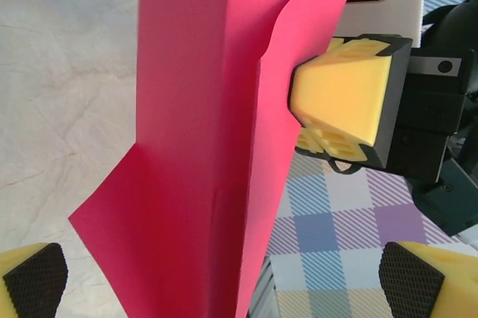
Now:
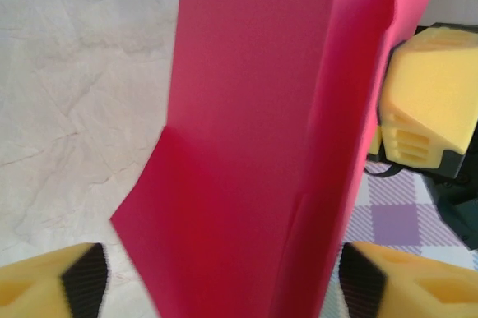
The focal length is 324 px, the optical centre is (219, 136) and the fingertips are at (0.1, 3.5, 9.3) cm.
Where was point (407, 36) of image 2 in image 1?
[320, 52]
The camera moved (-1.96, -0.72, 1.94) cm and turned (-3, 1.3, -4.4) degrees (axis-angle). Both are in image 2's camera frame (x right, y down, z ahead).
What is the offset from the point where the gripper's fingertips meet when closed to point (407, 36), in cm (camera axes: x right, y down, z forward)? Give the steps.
In image 1: (320, 52)
Lens distortion: small
Corrected for the turn = (320, 52) rotated by (3, -1.3, 4.4) degrees = (320, 42)
Parallax in x = 320 - 407 = -87 px
Pixels from centre = 320 - 219 = 101 px
Depth = (focal length × move right - pixels from centre × move ahead) / parallax = (324 × (-1.96) - 101 × 1.94) / (-87) = (-635.04 - 195.94) / (-87) = -830.98 / (-87) = 9.6 cm
Right of the camera = (x - centre x) × depth / focal length = (407 - 219) × 9.6 / 324 = 5.6 cm
Down from the camera = (y - centre y) × depth / focal length = (36 - 136) × 9.6 / 324 = -3.0 cm
From the fingertips = (right, down, depth) - fingertips = (5.6, -3.0, 9.6) - (0.1, 3.5, 9.3) = (5.5, -6.5, 0.3) cm
Between the fingers? no
